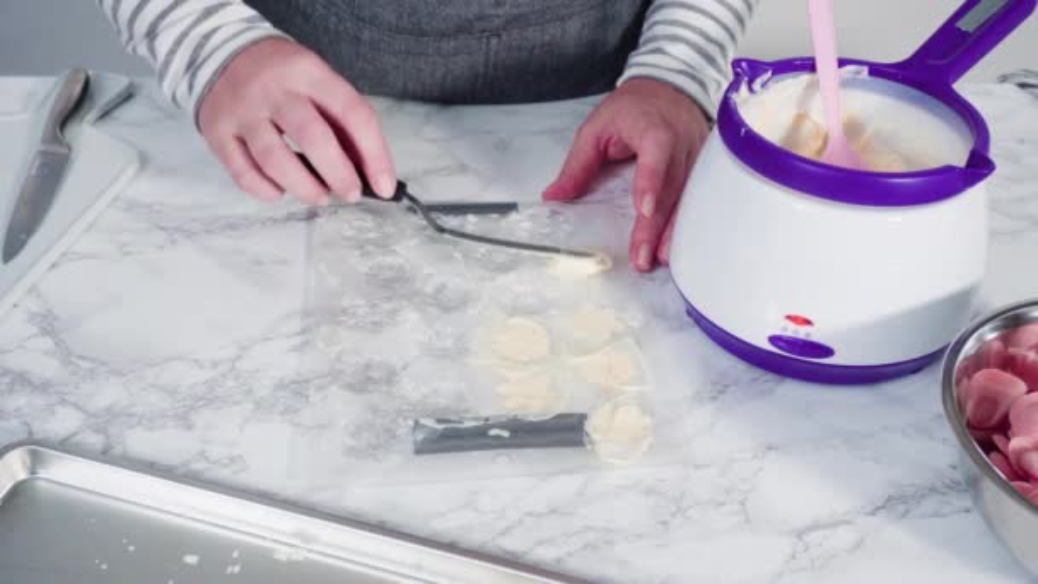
The pink candy melt at (991, 397) is at a depth of 71.8 cm.
A grasp on the pink candy melt at (991, 397) requires a jaw opening of about 2.8 cm.
